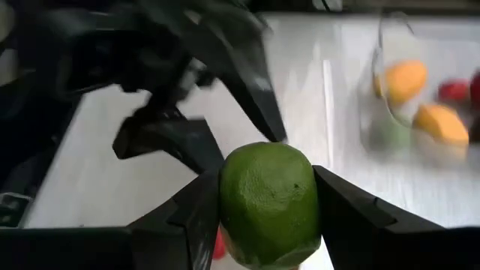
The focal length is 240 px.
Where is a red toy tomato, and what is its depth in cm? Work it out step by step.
Location: (454, 88)
Edge pixels: (453, 79), (453, 100)
Size in the image = 100 - 79 = 21 px
Physical size ≈ 3.1 cm
Depth = focal length · physical size / size in the image = 240 · 3.1 / 21 = 35.4 cm
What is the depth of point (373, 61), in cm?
40.3
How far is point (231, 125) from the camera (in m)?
0.378
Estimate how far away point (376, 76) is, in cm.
39.1
